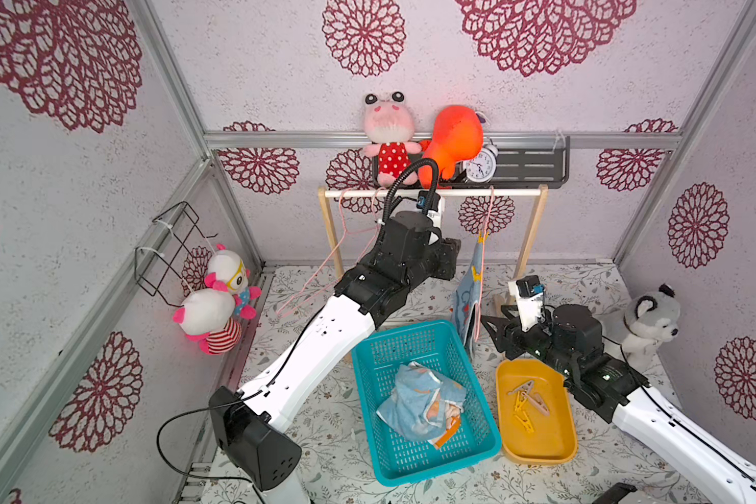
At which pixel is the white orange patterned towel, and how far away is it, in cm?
(453, 413), 89.1 cm
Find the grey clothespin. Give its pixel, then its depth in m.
(526, 386), 0.948 m
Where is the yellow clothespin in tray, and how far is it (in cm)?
(523, 418), 89.3 cm
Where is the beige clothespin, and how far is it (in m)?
(535, 399), 0.920 m
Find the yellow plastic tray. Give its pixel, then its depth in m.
(536, 412), 0.905 m
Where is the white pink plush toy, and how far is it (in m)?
(206, 317), 0.868 m
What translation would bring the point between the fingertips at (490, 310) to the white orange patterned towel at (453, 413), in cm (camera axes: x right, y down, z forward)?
-6.1, 24.6, 14.3
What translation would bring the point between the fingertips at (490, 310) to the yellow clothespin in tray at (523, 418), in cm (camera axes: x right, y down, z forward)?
10.4, 26.0, 14.5
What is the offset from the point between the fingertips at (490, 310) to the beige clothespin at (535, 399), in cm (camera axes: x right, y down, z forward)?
14.1, 22.1, 17.2
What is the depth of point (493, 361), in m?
1.01
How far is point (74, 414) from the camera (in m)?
0.62
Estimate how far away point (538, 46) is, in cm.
81.0
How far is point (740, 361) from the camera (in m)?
0.82
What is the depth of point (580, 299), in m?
1.15
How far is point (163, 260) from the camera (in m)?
0.77
